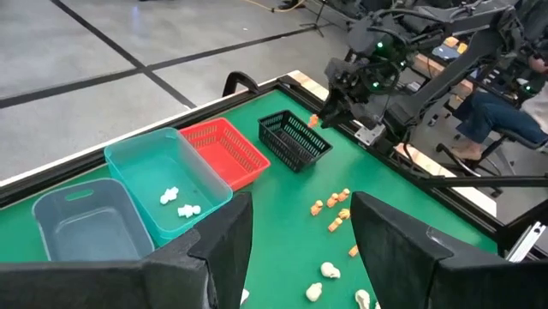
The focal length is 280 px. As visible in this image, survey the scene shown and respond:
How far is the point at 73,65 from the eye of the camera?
1925 millimetres

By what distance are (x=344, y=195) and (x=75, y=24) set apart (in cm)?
275.6

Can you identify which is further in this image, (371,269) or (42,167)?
(42,167)

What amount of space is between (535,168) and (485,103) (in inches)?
62.71

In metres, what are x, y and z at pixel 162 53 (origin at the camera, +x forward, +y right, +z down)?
(2.436, -1.010, -0.912)

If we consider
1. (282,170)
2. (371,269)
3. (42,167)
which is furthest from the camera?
(282,170)

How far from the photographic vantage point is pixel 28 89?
1.642 m

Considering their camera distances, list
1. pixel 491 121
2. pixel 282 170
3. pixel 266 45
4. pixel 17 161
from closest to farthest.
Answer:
1. pixel 282 170
2. pixel 17 161
3. pixel 491 121
4. pixel 266 45

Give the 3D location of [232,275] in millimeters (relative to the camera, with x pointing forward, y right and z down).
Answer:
(77, -12, 33)

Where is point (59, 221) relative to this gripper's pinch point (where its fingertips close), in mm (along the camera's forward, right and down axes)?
(270, -310, 69)

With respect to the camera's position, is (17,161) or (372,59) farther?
(17,161)

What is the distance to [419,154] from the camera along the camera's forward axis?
0.854 meters

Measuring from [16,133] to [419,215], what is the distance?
186.4cm

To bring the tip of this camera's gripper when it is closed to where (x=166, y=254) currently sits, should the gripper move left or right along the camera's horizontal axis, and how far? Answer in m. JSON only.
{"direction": "left", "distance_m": 0.034}

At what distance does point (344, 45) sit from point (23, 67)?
12.937ft

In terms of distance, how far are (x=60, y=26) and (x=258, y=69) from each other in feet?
5.494

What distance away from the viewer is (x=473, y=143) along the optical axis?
2.531 metres

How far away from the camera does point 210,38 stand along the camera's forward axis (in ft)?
9.692

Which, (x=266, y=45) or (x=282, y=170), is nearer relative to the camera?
(x=282, y=170)

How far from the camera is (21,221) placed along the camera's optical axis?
14.70 inches

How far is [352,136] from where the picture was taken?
31.13 inches

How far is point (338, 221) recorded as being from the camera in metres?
0.550

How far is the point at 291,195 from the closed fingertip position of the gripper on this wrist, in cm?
47.1

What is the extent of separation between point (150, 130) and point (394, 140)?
59.3cm

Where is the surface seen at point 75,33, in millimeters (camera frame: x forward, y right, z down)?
(2206, -1614, -996)

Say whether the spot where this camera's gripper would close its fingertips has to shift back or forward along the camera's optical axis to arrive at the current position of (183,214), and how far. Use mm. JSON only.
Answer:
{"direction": "forward", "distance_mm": 347}

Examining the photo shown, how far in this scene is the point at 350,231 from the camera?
559 millimetres
